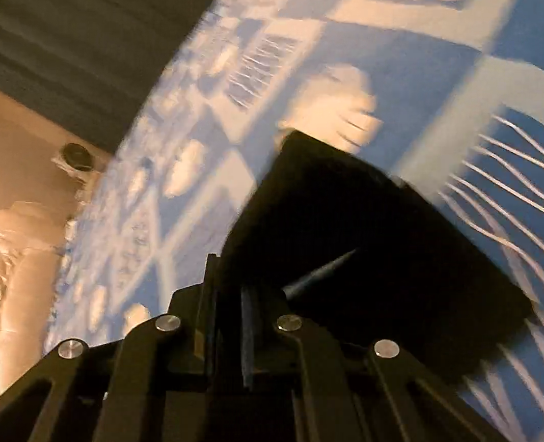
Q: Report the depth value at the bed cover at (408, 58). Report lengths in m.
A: 0.229 meters.
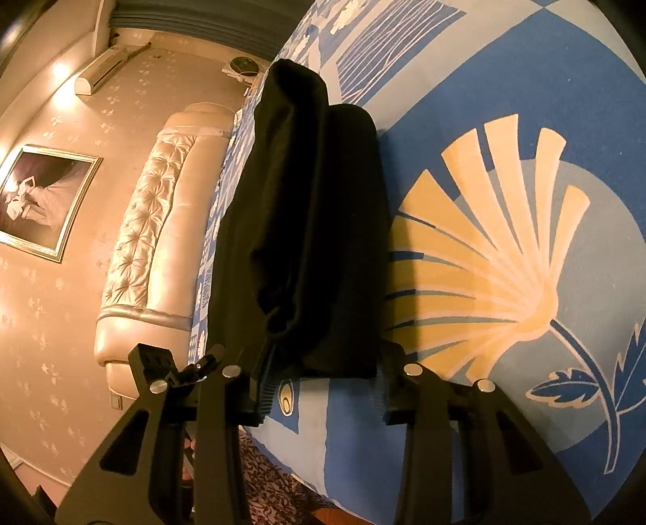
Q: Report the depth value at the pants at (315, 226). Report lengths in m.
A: 0.106 meters.
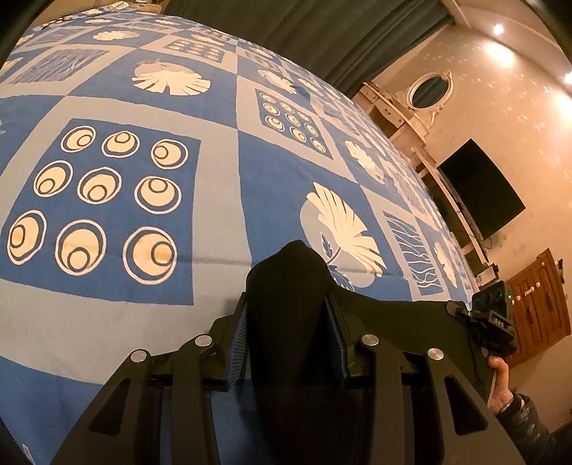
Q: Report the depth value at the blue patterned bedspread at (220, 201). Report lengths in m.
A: 0.170 meters.
